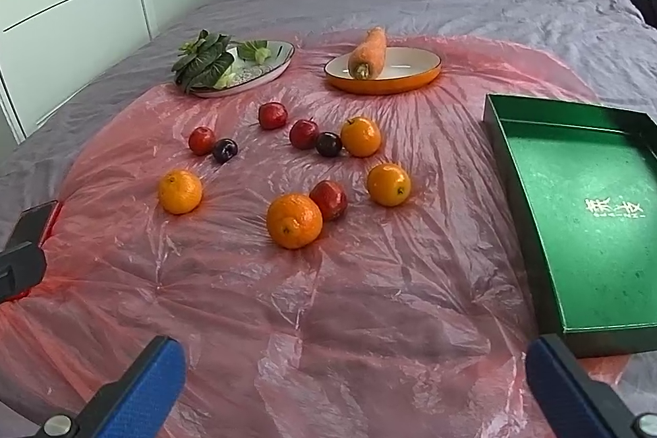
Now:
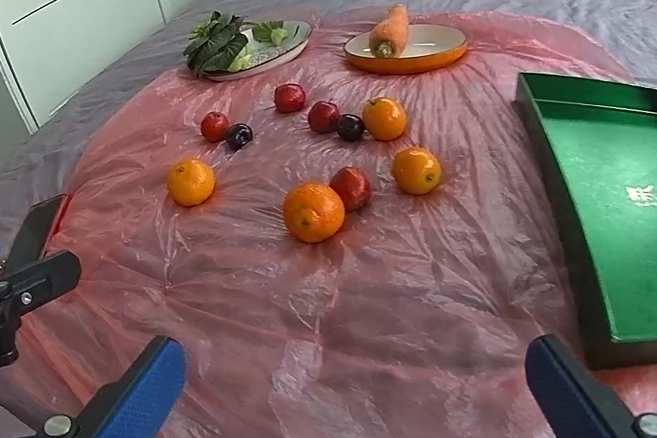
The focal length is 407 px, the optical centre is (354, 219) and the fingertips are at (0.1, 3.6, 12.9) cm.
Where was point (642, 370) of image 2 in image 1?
[595, 361]
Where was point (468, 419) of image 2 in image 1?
[433, 400]
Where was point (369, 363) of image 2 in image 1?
[344, 354]
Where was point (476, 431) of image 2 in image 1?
[441, 410]
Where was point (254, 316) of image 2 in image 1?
[240, 313]
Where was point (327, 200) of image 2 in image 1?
[307, 209]
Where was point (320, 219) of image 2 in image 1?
[300, 227]
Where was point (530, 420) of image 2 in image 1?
[489, 400]
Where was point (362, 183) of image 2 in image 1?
[338, 195]
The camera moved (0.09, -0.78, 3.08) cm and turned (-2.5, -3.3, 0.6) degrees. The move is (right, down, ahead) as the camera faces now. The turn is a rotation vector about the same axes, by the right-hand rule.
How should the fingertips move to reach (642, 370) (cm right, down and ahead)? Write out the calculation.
Same point in image 1: (595, 361)
Lens distortion: too large to triangulate
Depth ≈ 17.5 cm
Right of the camera ≈ 16.2 cm
Down from the camera ≈ 8.5 cm
From the fingertips = (right, down, depth) - fingertips = (16.2, 8.5, 17.5) - (0.1, 3.6, 12.9) = (16.1, 4.9, 4.6) cm
Would closing now pinch that exact spot? no
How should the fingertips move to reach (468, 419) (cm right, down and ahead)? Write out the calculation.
Same point in image 1: (433, 400)
Lens distortion: too large to triangulate
Depth ≈ 17.9 cm
Right of the camera ≈ 5.6 cm
Down from the camera ≈ 9.9 cm
From the fingertips = (right, down, depth) - fingertips = (5.6, 9.9, 17.9) - (0.1, 3.6, 12.9) = (5.5, 6.3, 5.0) cm
Would closing now pinch that exact spot? no
